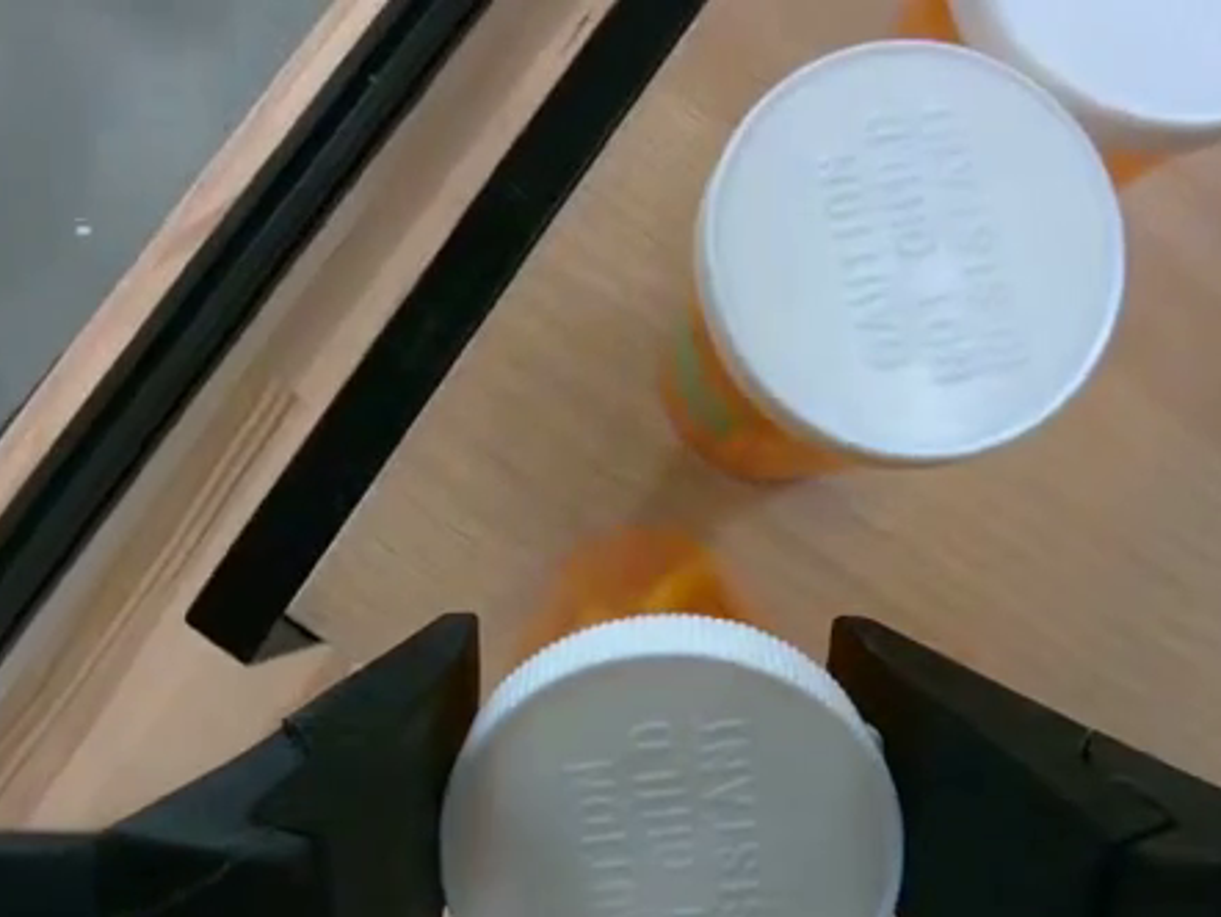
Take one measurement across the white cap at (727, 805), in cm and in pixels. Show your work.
True size ≈ 4.1 cm
Endpoints: (446, 805), (896, 805)
Apparent size = 896 − 446 = 450 px
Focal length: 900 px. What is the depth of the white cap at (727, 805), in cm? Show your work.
Distance = focal length × true size / apparent size = 900 × 4.1 / 450 = 8.2 cm
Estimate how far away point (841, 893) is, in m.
0.082
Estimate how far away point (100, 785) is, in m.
0.281
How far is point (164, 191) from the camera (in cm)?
112.7
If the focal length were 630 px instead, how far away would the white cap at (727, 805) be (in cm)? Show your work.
Distance = focal length × true size / apparent size = 630 × 4.1 / 450 = 5.7 cm
